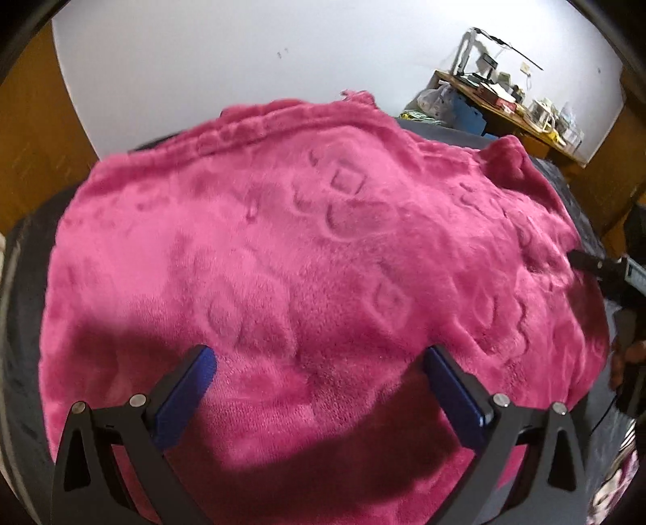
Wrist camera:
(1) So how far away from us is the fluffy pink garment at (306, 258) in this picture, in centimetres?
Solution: 12.5 centimetres
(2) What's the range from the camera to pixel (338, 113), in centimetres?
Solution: 16.5 centimetres
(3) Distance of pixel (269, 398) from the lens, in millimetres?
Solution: 97 millimetres
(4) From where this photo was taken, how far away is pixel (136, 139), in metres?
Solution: 1.043 metres
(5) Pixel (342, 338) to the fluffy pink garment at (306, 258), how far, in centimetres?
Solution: 4.4 centimetres
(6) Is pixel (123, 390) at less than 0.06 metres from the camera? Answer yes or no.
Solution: no
